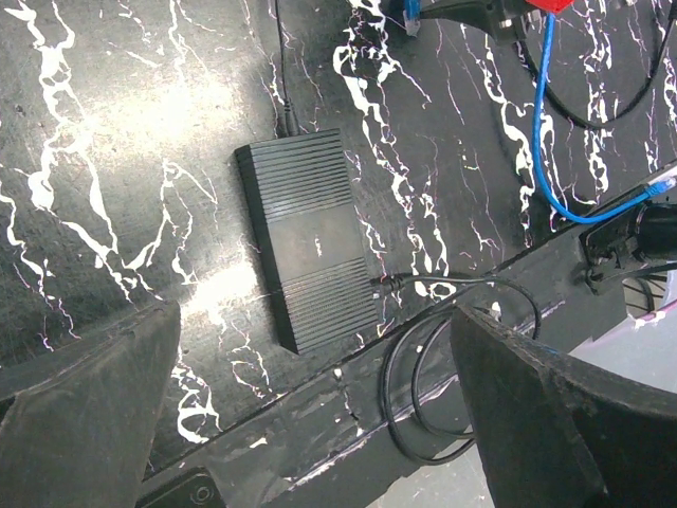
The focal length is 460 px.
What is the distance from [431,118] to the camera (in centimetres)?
37.4

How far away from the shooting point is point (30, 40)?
0.241m

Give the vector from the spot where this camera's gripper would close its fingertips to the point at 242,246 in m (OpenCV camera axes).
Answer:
(-0.056, -0.024, 0.155)

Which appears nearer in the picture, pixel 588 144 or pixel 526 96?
pixel 526 96

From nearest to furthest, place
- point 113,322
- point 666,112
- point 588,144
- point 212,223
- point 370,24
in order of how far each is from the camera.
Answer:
point 113,322, point 212,223, point 370,24, point 588,144, point 666,112

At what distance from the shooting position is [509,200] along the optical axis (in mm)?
423

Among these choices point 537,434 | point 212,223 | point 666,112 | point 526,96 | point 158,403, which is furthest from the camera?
point 666,112

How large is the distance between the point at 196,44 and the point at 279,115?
0.222ft

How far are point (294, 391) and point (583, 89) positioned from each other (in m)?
0.404

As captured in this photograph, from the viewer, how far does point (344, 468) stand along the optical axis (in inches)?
13.84

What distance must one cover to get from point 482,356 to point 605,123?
0.462 meters

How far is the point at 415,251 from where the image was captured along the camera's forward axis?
375 millimetres

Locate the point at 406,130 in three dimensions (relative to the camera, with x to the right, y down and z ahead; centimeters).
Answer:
(5.3, -9.7, 36.4)

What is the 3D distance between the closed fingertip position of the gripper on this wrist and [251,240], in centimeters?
16.9

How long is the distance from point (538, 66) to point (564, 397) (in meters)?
0.424

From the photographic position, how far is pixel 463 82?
38.9cm

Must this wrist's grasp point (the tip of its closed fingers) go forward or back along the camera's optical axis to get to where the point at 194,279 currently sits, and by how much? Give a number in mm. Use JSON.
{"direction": "forward", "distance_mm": 141}

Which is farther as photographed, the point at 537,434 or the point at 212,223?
the point at 212,223

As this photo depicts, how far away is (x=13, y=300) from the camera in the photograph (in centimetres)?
24.3

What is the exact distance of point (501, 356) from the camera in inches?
4.32

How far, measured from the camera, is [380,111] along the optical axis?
35.1 centimetres

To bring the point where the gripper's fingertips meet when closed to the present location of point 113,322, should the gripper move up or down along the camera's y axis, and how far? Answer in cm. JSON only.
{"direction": "down", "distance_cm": 2.2}

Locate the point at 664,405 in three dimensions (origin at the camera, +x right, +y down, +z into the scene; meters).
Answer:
(0.049, 0.023, 0.069)

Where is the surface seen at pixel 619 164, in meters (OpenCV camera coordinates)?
(0.301, -0.096, 0.499)

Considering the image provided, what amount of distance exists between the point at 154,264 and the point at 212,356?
0.071 meters

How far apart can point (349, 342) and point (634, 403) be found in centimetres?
28.5
